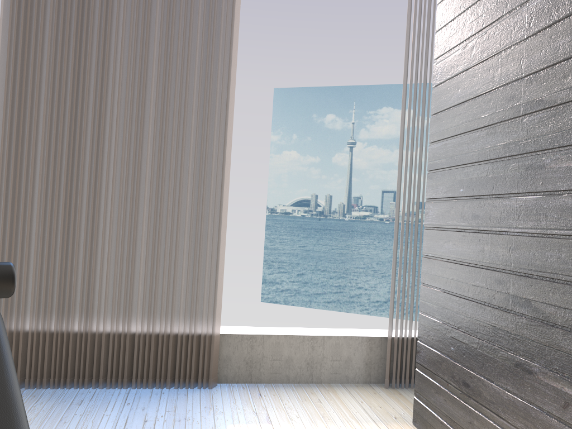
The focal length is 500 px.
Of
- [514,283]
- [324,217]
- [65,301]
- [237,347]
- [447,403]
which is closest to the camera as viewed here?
[514,283]

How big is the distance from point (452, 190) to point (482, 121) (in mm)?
311

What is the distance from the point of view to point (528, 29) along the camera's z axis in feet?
5.23

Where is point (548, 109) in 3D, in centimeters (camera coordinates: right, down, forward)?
(79, -31, 149)

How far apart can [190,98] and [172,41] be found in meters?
0.29

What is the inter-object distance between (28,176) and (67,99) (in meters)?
0.42

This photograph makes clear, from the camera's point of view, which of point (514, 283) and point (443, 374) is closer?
point (514, 283)

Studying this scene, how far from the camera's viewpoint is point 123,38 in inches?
95.9

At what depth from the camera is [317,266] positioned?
32.6 meters

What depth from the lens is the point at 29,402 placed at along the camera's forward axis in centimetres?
221

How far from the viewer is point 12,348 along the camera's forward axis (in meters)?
2.37

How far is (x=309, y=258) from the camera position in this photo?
3280 centimetres

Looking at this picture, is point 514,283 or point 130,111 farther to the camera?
point 130,111

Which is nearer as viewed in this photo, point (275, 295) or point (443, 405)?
point (443, 405)

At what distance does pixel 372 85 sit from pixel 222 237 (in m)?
30.9

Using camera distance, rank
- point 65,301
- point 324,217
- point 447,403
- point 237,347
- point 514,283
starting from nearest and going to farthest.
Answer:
1. point 514,283
2. point 447,403
3. point 65,301
4. point 237,347
5. point 324,217

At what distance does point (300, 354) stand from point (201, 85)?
1514 millimetres

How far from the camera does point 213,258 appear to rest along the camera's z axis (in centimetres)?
252

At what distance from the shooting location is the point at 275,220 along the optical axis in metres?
33.7

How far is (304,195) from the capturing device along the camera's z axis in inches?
1302

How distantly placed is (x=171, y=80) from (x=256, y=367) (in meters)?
1.55

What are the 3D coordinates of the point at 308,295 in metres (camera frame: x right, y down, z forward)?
(1.46, 5.34, 32.79)

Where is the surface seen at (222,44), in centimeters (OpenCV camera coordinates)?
(-32, -87, 254)
